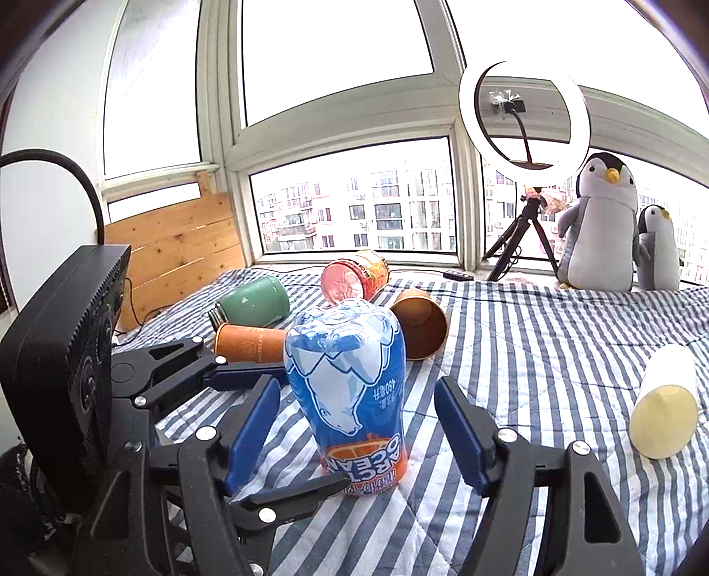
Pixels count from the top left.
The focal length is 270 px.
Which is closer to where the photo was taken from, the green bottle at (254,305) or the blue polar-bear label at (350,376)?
The blue polar-bear label is nearer.
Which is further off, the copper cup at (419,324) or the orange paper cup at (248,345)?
The copper cup is more distant.
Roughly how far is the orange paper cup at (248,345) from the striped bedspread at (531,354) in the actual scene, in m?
The distance is about 0.322 m.
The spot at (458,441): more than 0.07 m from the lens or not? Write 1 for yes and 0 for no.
1
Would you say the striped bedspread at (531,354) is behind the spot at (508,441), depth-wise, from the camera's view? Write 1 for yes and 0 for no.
1
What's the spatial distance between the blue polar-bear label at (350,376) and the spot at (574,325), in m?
approx 0.364 m
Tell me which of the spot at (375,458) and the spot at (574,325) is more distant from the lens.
The spot at (574,325) is the more distant one.
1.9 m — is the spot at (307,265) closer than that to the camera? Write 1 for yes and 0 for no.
1
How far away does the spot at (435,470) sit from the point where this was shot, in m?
Somewhere near 0.173 m.
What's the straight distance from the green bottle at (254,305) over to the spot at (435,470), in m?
They're about 0.337 m apart.
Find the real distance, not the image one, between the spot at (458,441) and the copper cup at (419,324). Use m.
Best guess: 0.238 m.
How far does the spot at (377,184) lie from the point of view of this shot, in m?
0.652 m from the camera.
